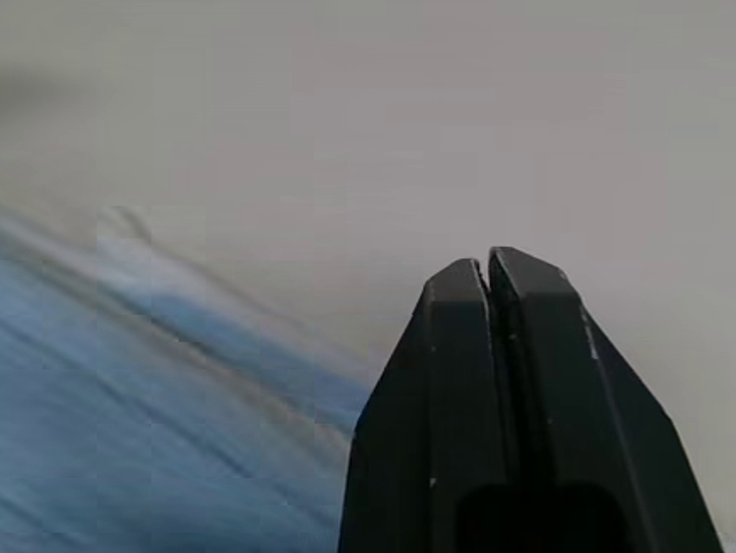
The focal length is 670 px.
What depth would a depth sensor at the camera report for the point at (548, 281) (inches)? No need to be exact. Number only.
3
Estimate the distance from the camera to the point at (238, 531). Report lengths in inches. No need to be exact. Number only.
5
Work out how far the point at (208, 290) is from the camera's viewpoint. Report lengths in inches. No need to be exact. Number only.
7
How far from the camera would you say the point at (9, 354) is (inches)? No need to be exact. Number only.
6
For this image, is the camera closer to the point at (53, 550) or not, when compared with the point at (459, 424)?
no
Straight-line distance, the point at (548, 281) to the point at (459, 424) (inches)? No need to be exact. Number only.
1
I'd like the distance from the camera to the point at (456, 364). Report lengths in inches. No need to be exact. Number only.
3
